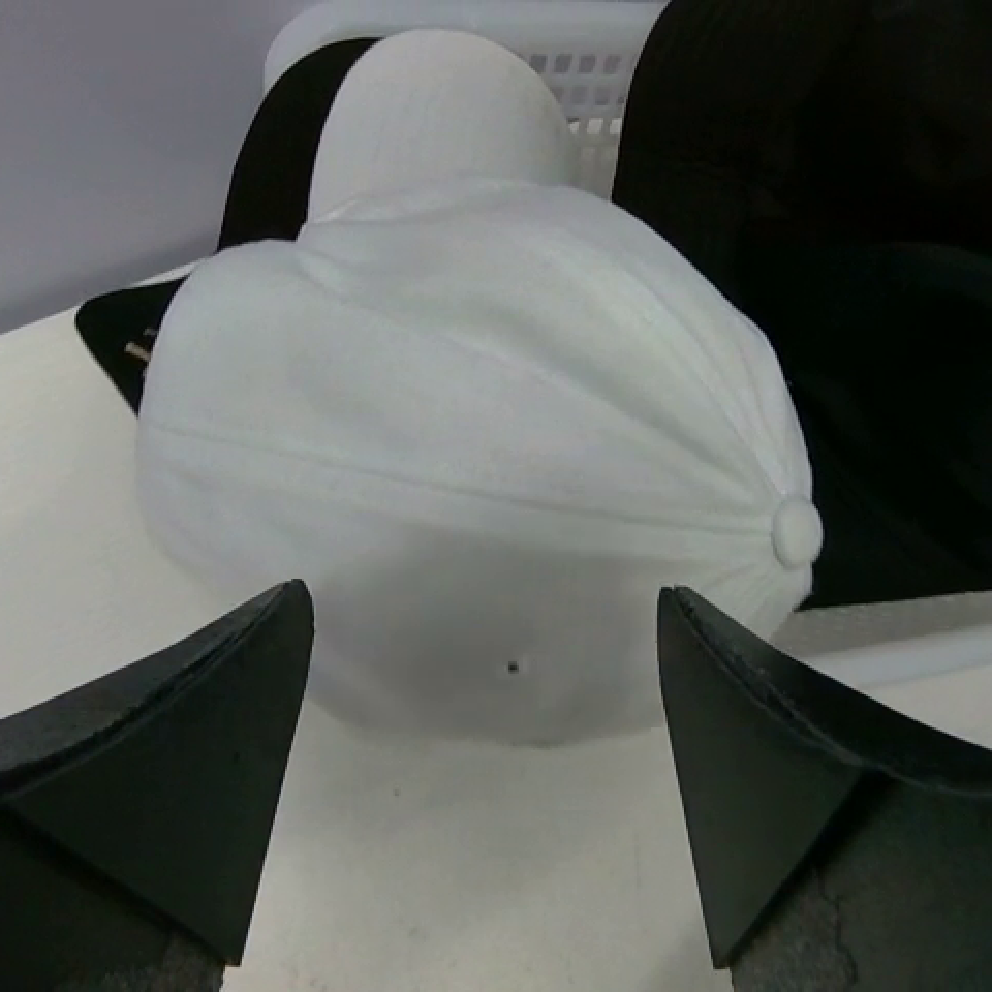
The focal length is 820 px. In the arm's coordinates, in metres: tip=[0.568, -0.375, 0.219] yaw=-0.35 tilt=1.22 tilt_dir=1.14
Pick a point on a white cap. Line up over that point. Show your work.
White cap: at (470, 412)
Spot straight below the gripper: (461, 629)
Offset right in the picture ≈ -0.003 m
Offset up in the picture ≈ 0.043 m
Picture right, in the arm's axes = (cos(yaw), sin(yaw)) = (cos(-0.35), sin(-0.35)) = (0.939, -0.343)
Picture up, in the arm's axes = (-sin(yaw), cos(yaw)) = (0.343, 0.939)
Move = offset right × picture right + offset up × picture up = -0.003 × (0.939, -0.343) + 0.043 × (0.343, 0.939) = (0.012, 0.041) m
New position = tip + move = (0.568, -0.375) + (0.012, 0.041) = (0.580, -0.334) m
Distance to move = √(0.012² + 0.041²) = 0.043 m
Already lined up (within 0.02 m)? 0.043 ≥ 0.02, so no
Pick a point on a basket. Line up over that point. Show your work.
Basket: at (585, 42)
Spot straight below the gripper: (461, 629)
Offset right in the picture ≈ 0.049 m
Offset up in the picture ≈ 0.245 m
Picture right, in the arm's axes = (cos(yaw), sin(yaw)) = (cos(-0.35), sin(-0.35)) = (0.939, -0.343)
Picture up, in the arm's axes = (-sin(yaw), cos(yaw)) = (0.343, 0.939)
Move = offset right × picture right + offset up × picture up = 0.049 × (0.939, -0.343) + 0.245 × (0.343, 0.939) = (0.130, 0.213) m
New position = tip + move = (0.568, -0.375) + (0.130, 0.213) = (0.698, -0.162) m
Distance to move = √(0.130² + 0.213²) = 0.250 m
Already lined up (within 0.02 m)? 0.250 ≥ 0.02, so no
